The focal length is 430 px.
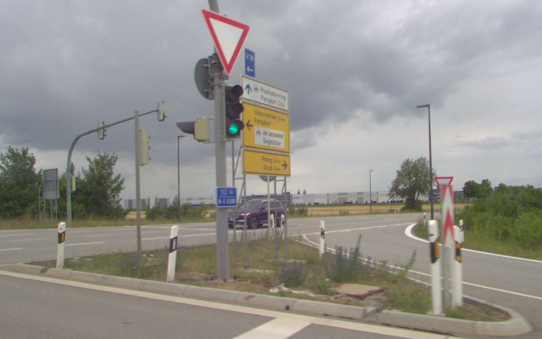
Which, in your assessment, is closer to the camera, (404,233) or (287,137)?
(287,137)

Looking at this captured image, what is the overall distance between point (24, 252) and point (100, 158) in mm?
26370

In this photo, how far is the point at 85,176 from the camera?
37.8m

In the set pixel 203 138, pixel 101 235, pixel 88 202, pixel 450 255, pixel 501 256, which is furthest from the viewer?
pixel 88 202

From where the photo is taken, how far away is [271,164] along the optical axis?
1113 cm

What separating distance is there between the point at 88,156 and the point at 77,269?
100 feet

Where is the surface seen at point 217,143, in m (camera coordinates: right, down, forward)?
(-0.99, -0.46, 7.91)

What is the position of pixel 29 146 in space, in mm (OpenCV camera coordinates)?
(-22175, -1983, 39734)

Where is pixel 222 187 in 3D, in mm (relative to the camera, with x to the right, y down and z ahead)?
(-881, 309, 7737)

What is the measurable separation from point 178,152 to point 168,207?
26.0 feet

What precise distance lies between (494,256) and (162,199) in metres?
32.3

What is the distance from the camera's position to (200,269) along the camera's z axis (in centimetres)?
905

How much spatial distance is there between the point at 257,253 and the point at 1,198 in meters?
32.5

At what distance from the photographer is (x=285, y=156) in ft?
38.2

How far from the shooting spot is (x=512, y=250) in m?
14.7

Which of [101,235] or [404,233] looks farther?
[404,233]

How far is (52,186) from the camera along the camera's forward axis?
2948 cm

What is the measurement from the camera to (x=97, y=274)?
8.18 m

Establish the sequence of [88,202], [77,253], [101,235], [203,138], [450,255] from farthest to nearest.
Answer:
[88,202]
[101,235]
[77,253]
[203,138]
[450,255]

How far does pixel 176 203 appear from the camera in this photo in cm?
4228

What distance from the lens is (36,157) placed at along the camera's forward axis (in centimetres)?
3978

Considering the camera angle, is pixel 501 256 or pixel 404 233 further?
pixel 404 233

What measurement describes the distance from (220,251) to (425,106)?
53.6ft
